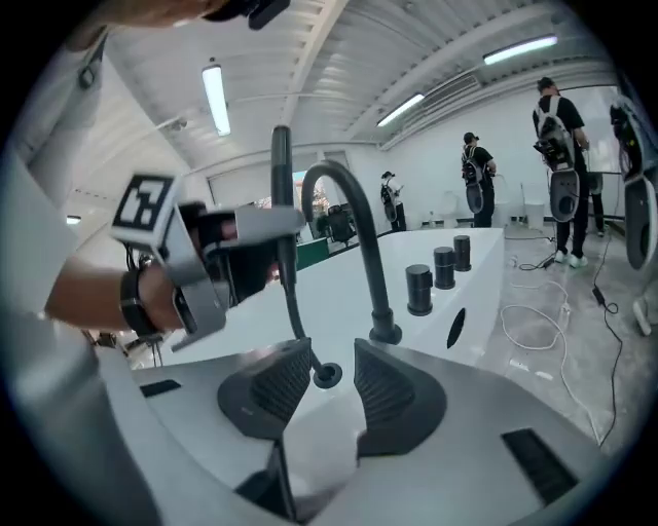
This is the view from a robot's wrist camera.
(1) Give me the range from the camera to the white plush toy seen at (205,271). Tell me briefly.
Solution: I can't tell, because I don't see any white plush toy.
